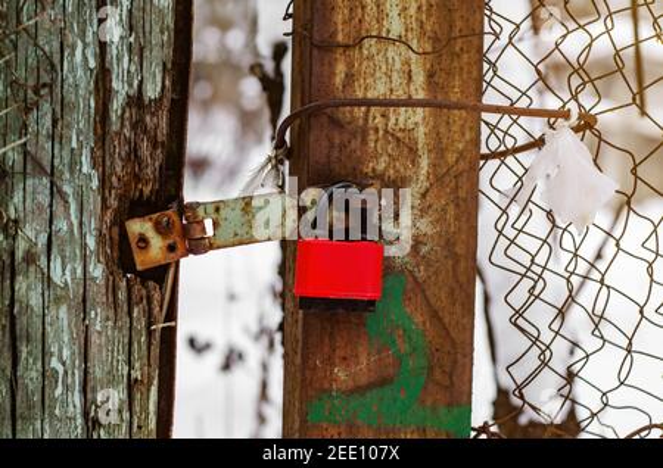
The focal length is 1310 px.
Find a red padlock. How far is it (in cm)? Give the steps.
Location: (339, 270)
Endpoints: (330, 308), (355, 186)
Size in the image = √((355 - 330)² + (308 - 186)²) = 125 px
Real size ≈ 7.2 cm
Depth = focal length · real size / size in the image = 1310 · 7.2 / 125 = 75.5 cm
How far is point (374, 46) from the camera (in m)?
0.781
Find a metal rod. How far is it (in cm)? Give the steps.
Location: (413, 103)
Endpoints: (283, 121), (566, 109)
Size in the image = √((566 - 283)² + (121 - 109)²) = 283 px
Real size ≈ 17.3 cm
Depth = focal length · real size / size in the image = 1310 · 17.3 / 283 = 80.1 cm
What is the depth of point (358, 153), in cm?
78.2
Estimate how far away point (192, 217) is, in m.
0.794
